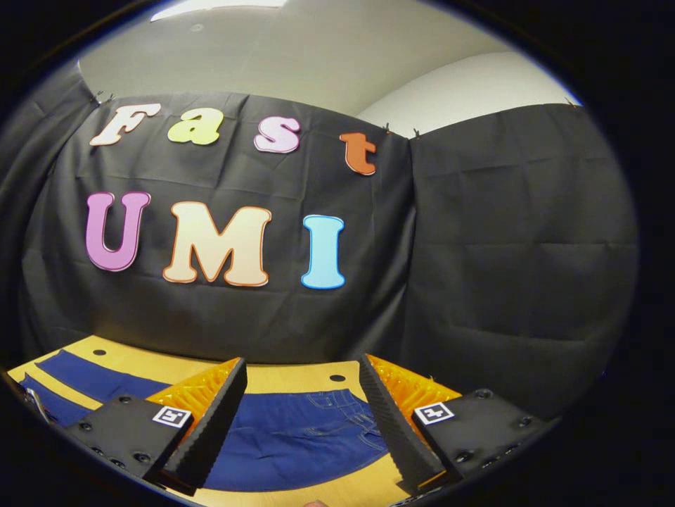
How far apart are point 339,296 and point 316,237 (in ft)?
0.870

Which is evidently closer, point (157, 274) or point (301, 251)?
point (157, 274)

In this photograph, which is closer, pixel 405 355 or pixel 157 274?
pixel 157 274

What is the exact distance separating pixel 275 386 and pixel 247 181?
2.498ft

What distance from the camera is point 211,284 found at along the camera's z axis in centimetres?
61.2

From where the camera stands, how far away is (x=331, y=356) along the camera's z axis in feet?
2.752

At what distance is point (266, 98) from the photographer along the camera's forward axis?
0.727 metres

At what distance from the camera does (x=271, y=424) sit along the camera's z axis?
13.77 inches

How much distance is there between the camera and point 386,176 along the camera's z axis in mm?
999

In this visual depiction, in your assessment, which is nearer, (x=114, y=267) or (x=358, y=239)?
(x=114, y=267)

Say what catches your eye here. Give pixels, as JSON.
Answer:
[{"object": "jeans", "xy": [290, 436]}]

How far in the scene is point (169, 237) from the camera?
0.553m

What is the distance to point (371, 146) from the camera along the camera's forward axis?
967 mm

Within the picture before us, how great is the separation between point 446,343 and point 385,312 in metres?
0.339

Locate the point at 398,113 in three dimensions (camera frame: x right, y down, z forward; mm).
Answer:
(530, -1245, 1406)

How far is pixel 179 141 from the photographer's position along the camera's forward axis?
0.562 metres

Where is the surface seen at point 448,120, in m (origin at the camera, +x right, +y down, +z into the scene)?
(0.737, -0.937, 1.046)

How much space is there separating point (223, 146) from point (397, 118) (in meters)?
1.386
